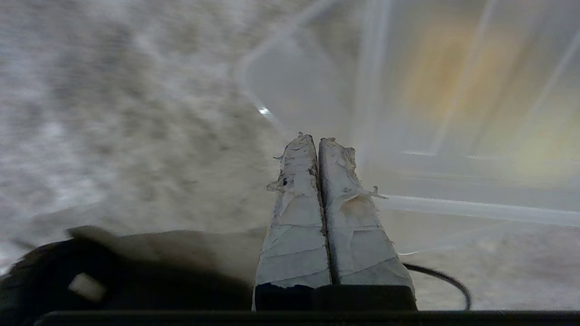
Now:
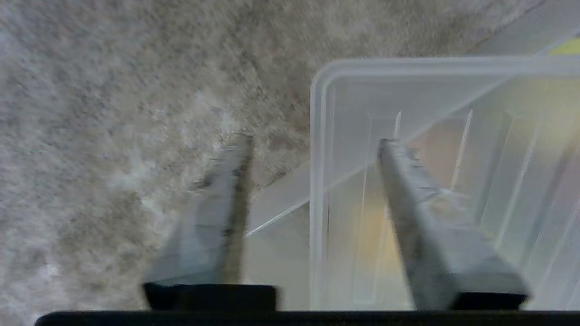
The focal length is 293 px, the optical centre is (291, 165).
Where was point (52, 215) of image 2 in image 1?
[38, 65]
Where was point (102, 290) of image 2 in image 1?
[112, 157]
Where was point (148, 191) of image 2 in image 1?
[142, 32]
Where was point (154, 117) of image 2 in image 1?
out of view
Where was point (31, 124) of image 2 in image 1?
out of view
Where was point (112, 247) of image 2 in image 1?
[113, 107]
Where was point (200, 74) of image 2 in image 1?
out of view
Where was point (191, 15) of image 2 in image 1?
out of view
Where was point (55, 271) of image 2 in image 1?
[58, 131]
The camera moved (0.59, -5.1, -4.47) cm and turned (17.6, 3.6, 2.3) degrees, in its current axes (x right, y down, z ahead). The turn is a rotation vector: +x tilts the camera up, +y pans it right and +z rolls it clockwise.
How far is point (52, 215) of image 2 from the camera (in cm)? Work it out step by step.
Match in image 1: (38, 65)
Lens distortion: small
Without the rotation = (38, 65) rotated by (-17.6, -3.6, -2.3) degrees = (16, 166)
Disparity in y = 166 - 215 = -49 px
Pixels from centre = 166 - 165 = 1 px
Depth = (focal length × move down - pixels from centre × move ahead) / disparity = (293 × (-5.1) - 1 × (-4.47)) / (-49) = (-1494.3 - (-4.47)) / (-49) = -1489.83 / (-49) = 30.4 cm
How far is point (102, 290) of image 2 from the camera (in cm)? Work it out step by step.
Match in image 1: (112, 157)
Lens distortion: small
Without the rotation = (112, 157) rotated by (-17.6, -3.6, -2.3) degrees = (78, 259)
Disparity in y = 259 - 290 = -31 px
Pixels from centre = 259 - 165 = 94 px
Depth = (focal length × move down - pixels from centre × move ahead) / disparity = (293 × (-5.1) - 94 × (-4.47)) / (-31) = (-1494.3 - (-420.18)) / (-31) = -1074.12 / (-31) = 34.6 cm
